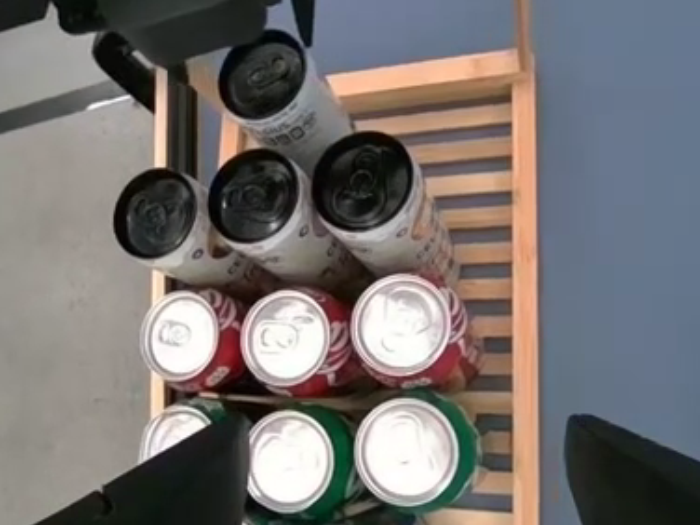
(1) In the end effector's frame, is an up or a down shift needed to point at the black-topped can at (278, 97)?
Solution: up
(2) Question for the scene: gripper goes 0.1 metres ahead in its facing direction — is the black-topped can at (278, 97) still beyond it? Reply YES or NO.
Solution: YES
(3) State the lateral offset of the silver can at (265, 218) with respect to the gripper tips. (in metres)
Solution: left 0.056 metres
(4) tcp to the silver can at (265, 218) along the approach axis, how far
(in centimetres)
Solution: 22.6 centimetres
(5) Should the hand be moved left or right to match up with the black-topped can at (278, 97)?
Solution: left
